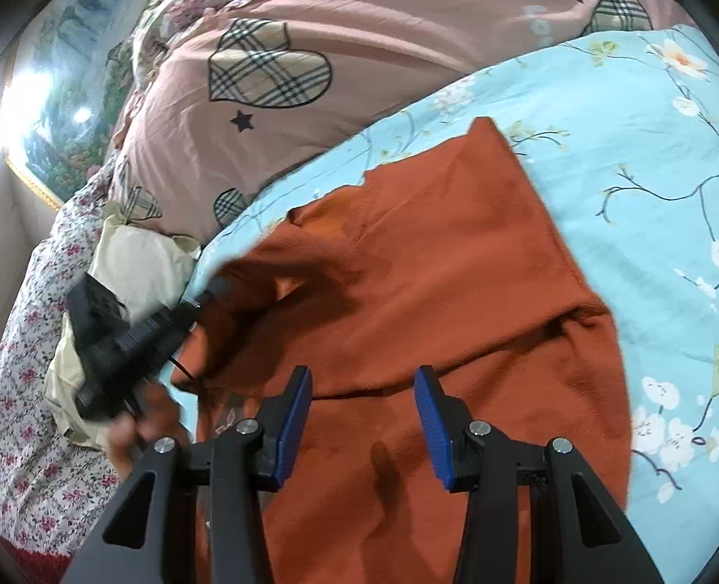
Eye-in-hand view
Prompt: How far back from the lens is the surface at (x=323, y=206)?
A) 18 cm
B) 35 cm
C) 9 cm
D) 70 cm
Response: B)

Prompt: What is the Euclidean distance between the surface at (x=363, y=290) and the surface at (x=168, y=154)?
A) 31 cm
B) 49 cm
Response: B)

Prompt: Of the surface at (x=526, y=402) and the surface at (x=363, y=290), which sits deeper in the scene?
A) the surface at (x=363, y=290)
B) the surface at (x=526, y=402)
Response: A)

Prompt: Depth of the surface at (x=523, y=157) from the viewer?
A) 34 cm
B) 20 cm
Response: B)

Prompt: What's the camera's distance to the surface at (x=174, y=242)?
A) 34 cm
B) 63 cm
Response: B)

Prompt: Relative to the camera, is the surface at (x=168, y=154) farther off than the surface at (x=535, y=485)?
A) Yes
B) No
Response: A)

